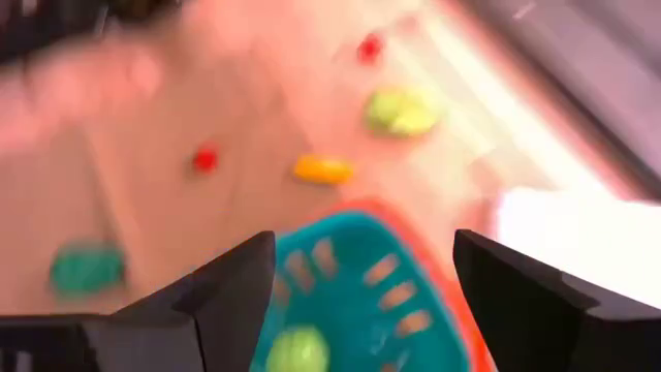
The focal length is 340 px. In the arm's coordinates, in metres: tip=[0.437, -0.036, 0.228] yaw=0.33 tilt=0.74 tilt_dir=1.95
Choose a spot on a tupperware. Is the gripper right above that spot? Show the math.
Tupperware: pixel (351, 279)
Spot straight below the gripper: (359, 295)
Offset right in the image: about -0.007 m
Offset up in the image: about 0.015 m
Image right, in the arm's axes = (cos(yaw), sin(yaw)) = (cos(0.33), sin(0.33)) = (0.946, 0.324)
Image up, in the arm's axes = (-sin(yaw), cos(yaw)) = (-0.324, 0.946)
Move = offset right * image right + offset up * image up = -0.007 * (0.946, 0.324) + 0.015 * (-0.324, 0.946) = (-0.011, 0.012) m
New position = tip + move = (0.437, -0.036) + (-0.011, 0.012) = (0.426, -0.024) m
Length of the move = sqrt((-0.011)^2 + 0.012^2) = 0.016 m
Lined up (within 0.02 m)? 0.016 < 0.02, so yes
